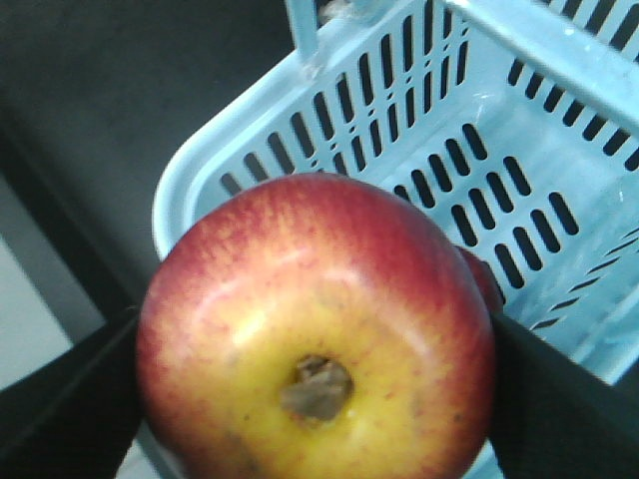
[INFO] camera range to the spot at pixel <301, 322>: 8.8cm.
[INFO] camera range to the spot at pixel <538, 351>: 9.8cm.
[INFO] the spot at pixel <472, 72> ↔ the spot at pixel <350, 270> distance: 30.4cm.
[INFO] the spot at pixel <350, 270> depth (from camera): 9.1cm.
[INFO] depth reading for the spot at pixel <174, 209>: 24.2cm.
